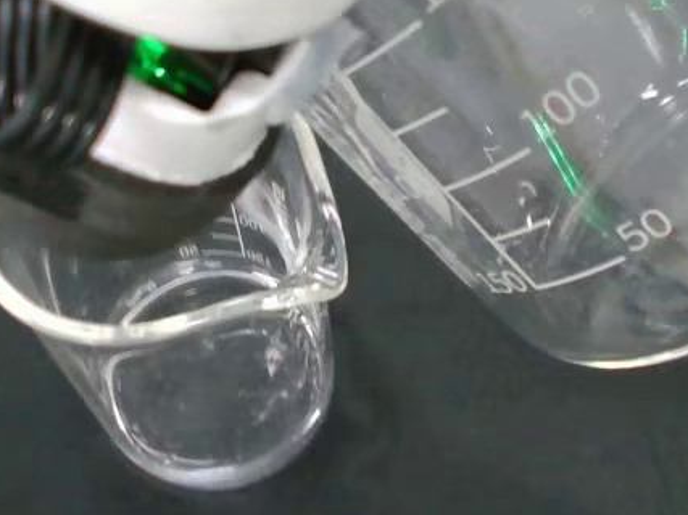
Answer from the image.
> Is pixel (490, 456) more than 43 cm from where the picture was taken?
No
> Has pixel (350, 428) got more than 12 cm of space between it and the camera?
Yes
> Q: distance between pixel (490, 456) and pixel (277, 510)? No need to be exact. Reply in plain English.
I get 6 cm.
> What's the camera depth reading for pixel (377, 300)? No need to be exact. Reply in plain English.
The depth is 28 cm.
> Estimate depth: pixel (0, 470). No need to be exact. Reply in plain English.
26 cm from the camera.
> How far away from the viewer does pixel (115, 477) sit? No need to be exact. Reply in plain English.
That's 25 cm.
